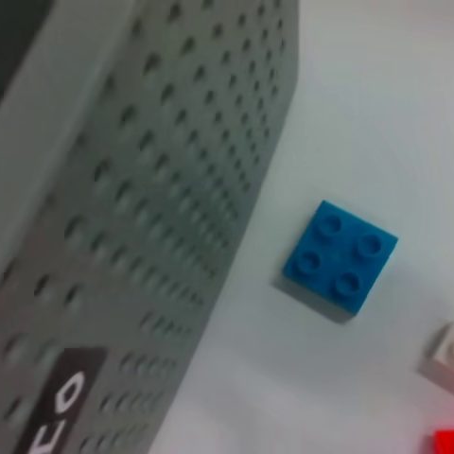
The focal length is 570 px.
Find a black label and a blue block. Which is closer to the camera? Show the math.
Black label: pixel (62, 407), depth ≈ 11.4 cm
Blue block: pixel (340, 258), depth ≈ 20.8 cm
Depths: 11.4 < 20.8
Closer: black label
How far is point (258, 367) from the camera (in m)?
0.212
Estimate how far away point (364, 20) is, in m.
0.240
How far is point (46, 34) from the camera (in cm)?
7.6
